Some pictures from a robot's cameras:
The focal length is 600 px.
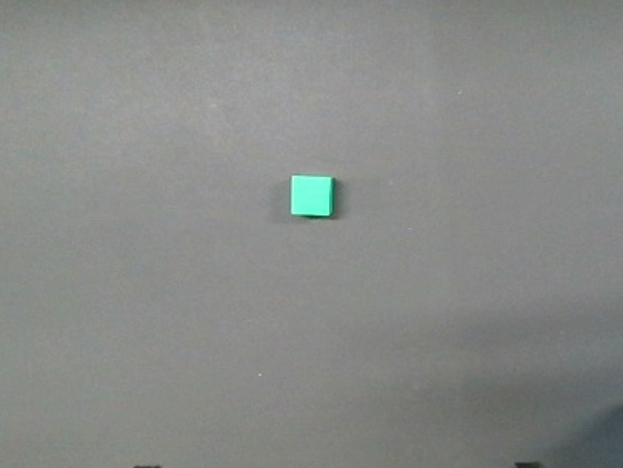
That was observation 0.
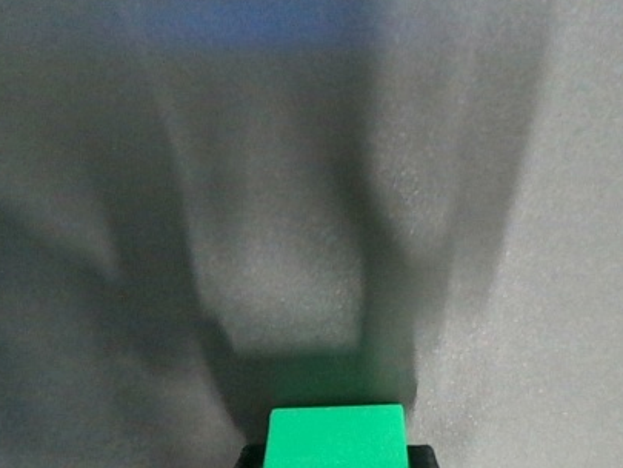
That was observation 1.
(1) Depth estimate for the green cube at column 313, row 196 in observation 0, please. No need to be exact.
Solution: About 572 mm.
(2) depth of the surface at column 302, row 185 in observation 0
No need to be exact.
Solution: I'd estimate 574 mm.
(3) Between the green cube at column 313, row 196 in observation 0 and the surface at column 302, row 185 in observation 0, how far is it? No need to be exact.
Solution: Best guess: 14 mm.
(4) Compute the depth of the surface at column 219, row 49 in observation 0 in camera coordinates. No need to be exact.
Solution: Maybe 587 mm.
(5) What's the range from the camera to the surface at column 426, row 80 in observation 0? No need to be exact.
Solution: 566 mm from the camera.
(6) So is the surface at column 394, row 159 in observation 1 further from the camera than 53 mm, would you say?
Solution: Yep
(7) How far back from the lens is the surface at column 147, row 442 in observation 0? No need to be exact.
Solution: It's roughly 628 mm from the lens.
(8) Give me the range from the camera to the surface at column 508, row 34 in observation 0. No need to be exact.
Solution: Estimated at 554 mm.
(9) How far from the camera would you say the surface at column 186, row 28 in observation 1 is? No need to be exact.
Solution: The camera is 115 mm from the surface at column 186, row 28 in observation 1.
